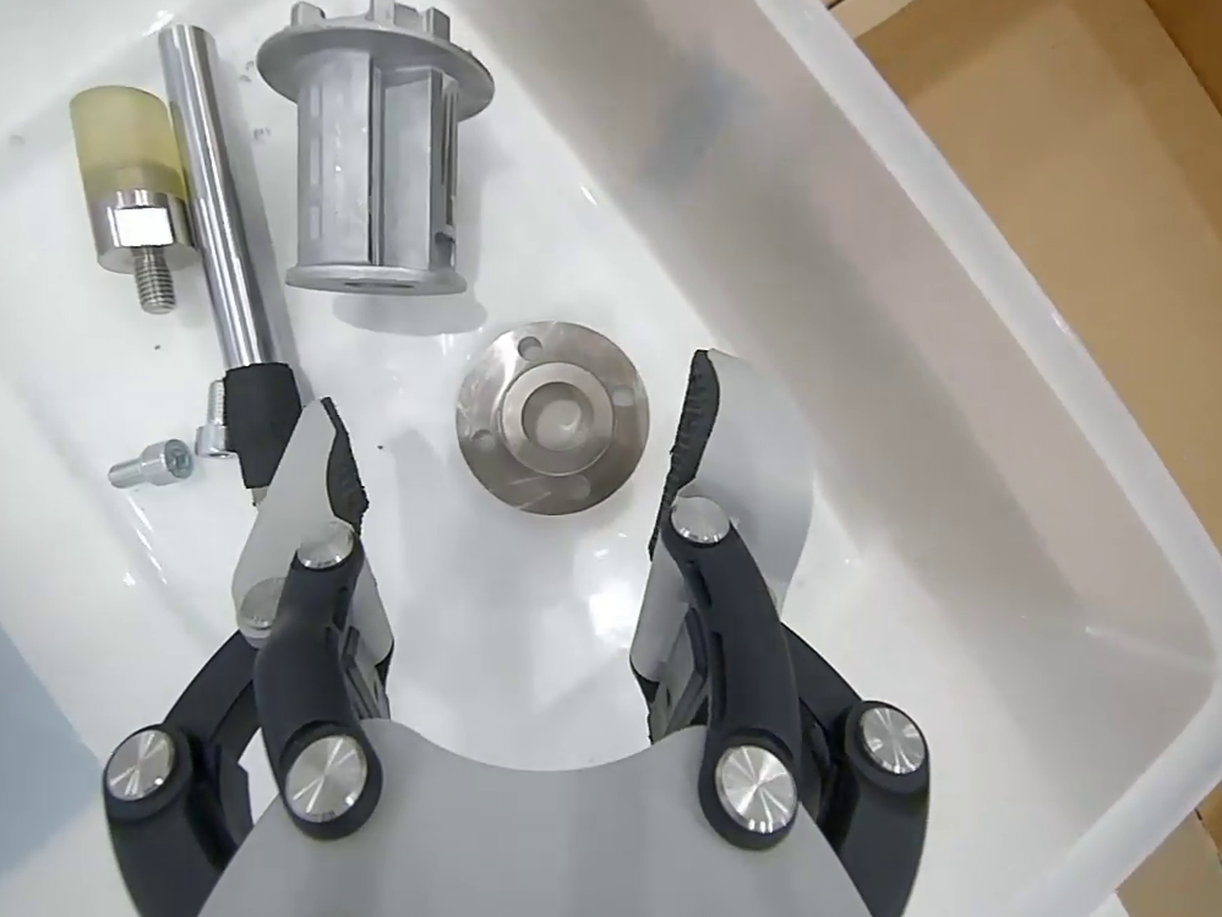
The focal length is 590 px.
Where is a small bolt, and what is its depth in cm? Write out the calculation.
Pixel: (163, 460)
Edges: (108, 476), (191, 456)
Size in pixels = sqrt((191 - 108)**2 + (476 - 456)**2) = 85 px
True size ~ 2.5 cm
Distance = focal length * true size / size in pixels = 590 * 2.5 / 85 = 17.4 cm
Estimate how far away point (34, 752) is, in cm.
16.9
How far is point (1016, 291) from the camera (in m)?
0.088
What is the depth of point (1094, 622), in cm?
11.0
